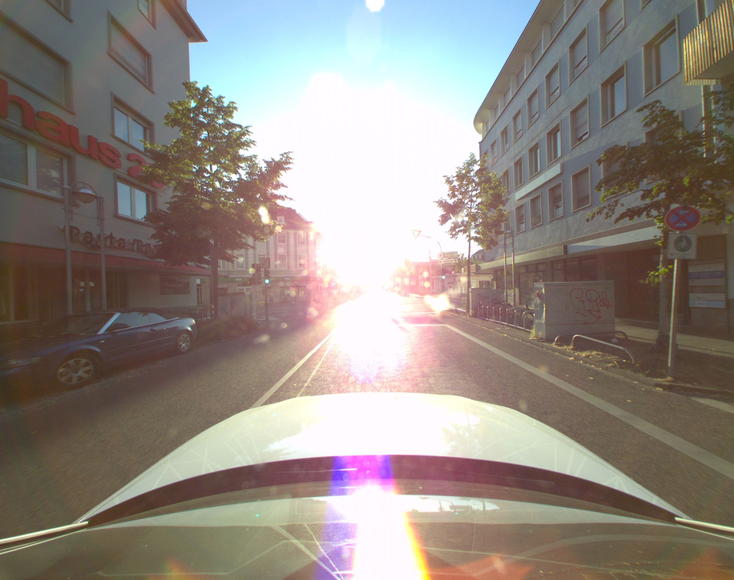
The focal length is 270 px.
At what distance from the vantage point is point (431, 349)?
7.14 metres

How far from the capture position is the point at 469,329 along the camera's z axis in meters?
10.4

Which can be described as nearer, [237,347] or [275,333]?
[237,347]

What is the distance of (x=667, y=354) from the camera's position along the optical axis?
5.36 meters

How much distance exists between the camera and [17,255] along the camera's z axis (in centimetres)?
665

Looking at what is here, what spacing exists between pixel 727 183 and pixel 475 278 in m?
53.4

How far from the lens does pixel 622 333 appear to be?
7.38 m

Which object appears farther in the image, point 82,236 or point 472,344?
point 82,236

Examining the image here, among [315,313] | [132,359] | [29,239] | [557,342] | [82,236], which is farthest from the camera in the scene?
[315,313]

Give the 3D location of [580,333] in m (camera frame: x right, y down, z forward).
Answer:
(5.51, 1.18, 7.25)

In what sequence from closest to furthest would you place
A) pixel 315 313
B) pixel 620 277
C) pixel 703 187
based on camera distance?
1. pixel 703 187
2. pixel 620 277
3. pixel 315 313

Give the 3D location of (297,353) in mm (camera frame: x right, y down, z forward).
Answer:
(-1918, 1666, 7089)

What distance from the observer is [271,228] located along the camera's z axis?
1100cm

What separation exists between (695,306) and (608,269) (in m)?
3.50

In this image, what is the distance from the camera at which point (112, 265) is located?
8.66 metres

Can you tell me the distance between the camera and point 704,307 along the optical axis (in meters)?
8.18

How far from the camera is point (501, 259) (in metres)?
17.5

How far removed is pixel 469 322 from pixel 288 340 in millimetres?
7916

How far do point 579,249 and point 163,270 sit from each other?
53.6 ft

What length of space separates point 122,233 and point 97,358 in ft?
26.8

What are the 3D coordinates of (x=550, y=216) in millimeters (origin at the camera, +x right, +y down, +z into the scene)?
(9843, -3908, 15167)

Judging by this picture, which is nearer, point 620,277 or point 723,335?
point 723,335

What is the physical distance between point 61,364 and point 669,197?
11.1m
